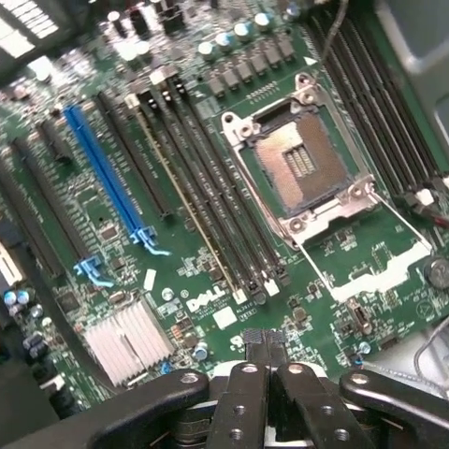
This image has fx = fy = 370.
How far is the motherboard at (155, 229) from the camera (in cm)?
24.6
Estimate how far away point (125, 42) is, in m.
0.241
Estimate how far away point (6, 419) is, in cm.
19.2
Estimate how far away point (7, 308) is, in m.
0.244
